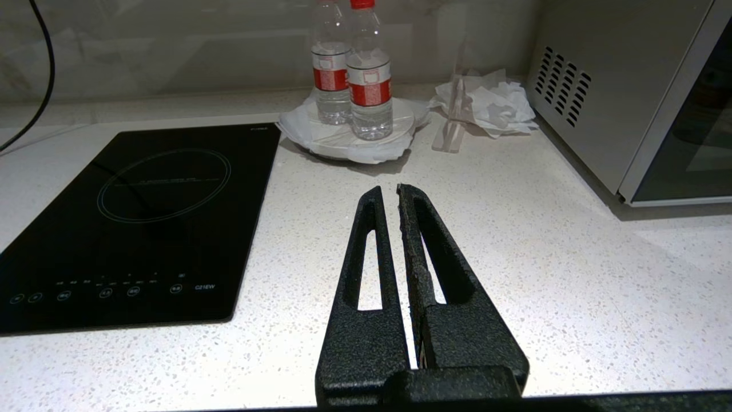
Q: Nearer to camera: the surface at (264, 193), or the speckled counter seen at (572, 275)?
A: the speckled counter seen at (572, 275)
Q: Camera distance of the surface at (43, 72)?
A: approximately 66.3 cm
Q: Does the surface at (526, 121) lie farther from the camera than the surface at (478, 186)? True or false?
A: true
Q: Where along the depth axis is the surface at (597, 244), counting from the camera?
A: approximately 42.7 cm
Q: Give me the range from the camera to the surface at (105, 385).
A: approximately 31.8 cm
Q: The speckled counter seen at (572, 275) from the surface at (478, 186), distance?
A: approximately 17.1 cm
Q: For this image, determine the depth of the surface at (207, 362).
A: approximately 33.1 cm
